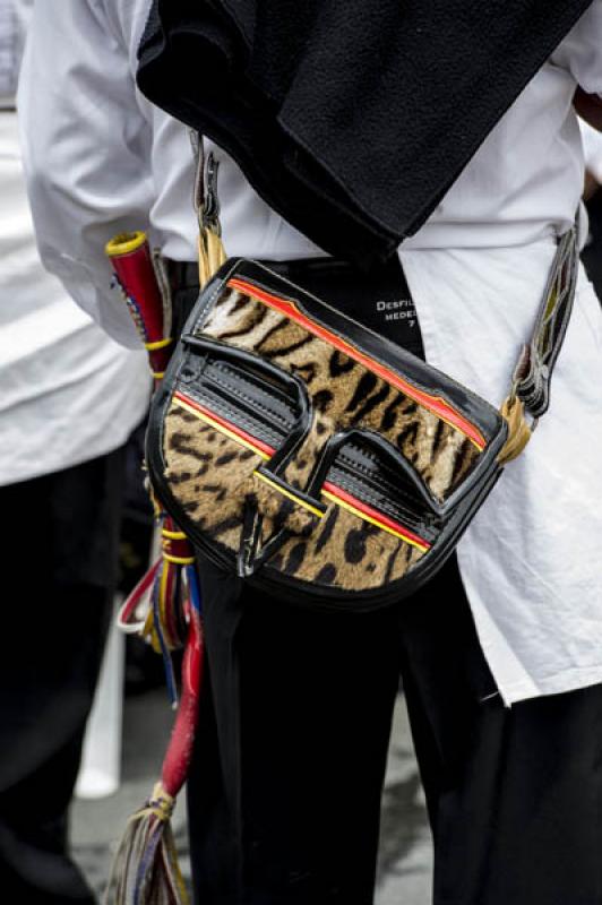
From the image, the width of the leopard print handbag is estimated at 0.3 m.
